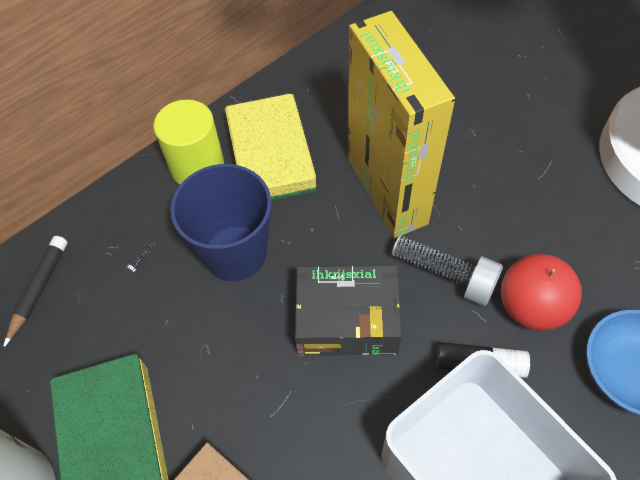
which farther the sponge located at (272, 144) vs the box located at (395, 121) ... The sponge
the cup located at (224, 218) range from camera ... 59.6 cm
more distant of the marker located at (36, 285) / point (589, 456) ... The marker located at (36, 285)
direct distance the box located at (395, 121)–the marker located at (36, 285) ... 33.7 cm
spatial distance the sponge located at (272, 144) to point (389, 34) ... 17.7 cm
distance from the cup located at (224, 218) to point (298, 300) ... 11.7 cm
point (389, 34) depth value ... 49.2 cm
lens-to-point (298, 300) distance ... 52.9 cm
